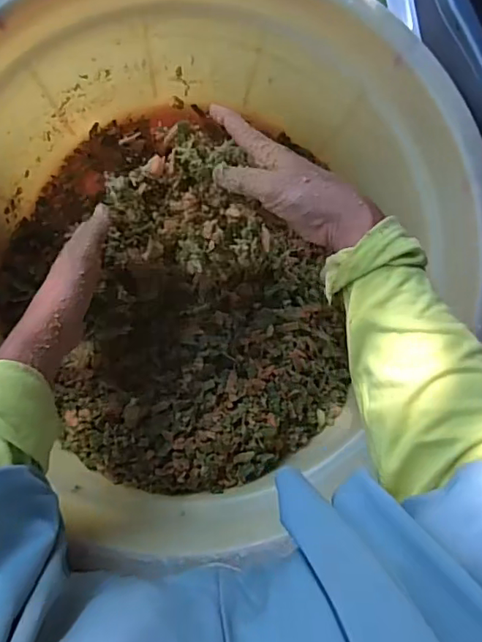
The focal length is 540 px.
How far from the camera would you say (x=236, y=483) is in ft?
1.751

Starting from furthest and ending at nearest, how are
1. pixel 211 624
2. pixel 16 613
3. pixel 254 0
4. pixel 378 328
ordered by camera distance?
pixel 254 0 → pixel 378 328 → pixel 211 624 → pixel 16 613

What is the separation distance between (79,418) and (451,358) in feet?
1.170

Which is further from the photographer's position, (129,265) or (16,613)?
(129,265)

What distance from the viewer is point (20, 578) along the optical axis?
12.00 inches

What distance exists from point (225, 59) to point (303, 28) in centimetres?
11.3

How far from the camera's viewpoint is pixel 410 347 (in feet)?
1.183

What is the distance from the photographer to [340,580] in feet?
0.970

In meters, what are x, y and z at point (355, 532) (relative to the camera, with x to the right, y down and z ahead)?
(0.068, 0.122, 0.334)

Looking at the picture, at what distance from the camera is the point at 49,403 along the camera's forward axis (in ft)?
1.290

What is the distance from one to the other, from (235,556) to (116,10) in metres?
0.504

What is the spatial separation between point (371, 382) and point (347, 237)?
10.6 centimetres

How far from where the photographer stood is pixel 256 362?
0.569m

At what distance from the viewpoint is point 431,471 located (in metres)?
0.344

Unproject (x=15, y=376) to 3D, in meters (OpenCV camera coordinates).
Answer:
(-0.154, 0.035, 0.369)

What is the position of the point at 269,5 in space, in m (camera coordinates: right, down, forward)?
(0.028, -0.308, 0.492)

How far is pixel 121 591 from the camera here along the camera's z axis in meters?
0.365

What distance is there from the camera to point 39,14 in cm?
45.9

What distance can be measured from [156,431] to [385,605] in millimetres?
294

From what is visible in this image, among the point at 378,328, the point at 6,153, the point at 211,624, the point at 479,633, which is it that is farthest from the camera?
the point at 6,153

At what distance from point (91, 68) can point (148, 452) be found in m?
0.403

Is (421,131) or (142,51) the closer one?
(421,131)

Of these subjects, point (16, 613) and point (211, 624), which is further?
point (211, 624)
